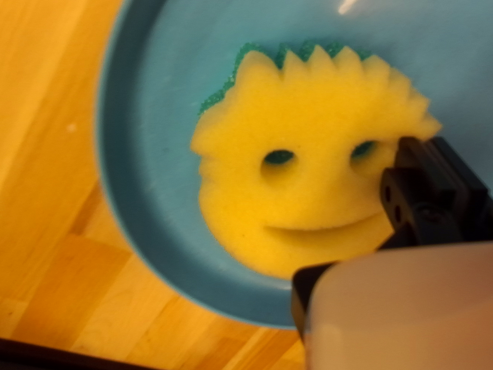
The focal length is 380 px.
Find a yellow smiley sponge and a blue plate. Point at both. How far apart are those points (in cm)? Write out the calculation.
Yellow smiley sponge: pixel (297, 116), depth ≈ 14.1 cm
Blue plate: pixel (167, 195), depth ≈ 19.2 cm
Offset in the image plane ≈ 6.9 cm
Depth offset = 19.2 − 14.1 = 5.1 cm
Straight-line distance = √(offset in the image plane² + depth offset²) = √(6.9² + 5.1²) = 8.6 cm
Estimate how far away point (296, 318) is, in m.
0.098
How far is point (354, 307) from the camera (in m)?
0.069
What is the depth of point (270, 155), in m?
0.163
